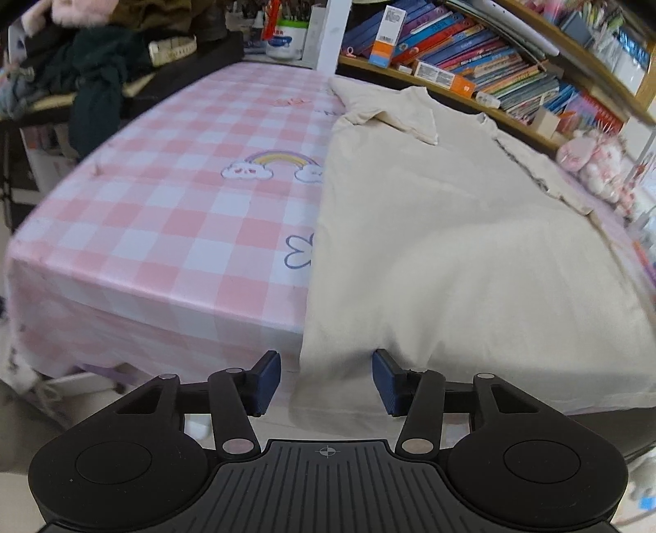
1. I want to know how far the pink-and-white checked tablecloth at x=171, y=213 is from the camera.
7.4in
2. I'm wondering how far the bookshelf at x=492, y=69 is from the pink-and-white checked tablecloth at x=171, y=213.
29.9in
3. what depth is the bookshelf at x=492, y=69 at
20.7in
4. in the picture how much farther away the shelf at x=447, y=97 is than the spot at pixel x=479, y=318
14.9in
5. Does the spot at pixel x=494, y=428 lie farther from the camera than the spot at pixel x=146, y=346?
no
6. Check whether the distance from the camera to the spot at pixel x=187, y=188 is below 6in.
no
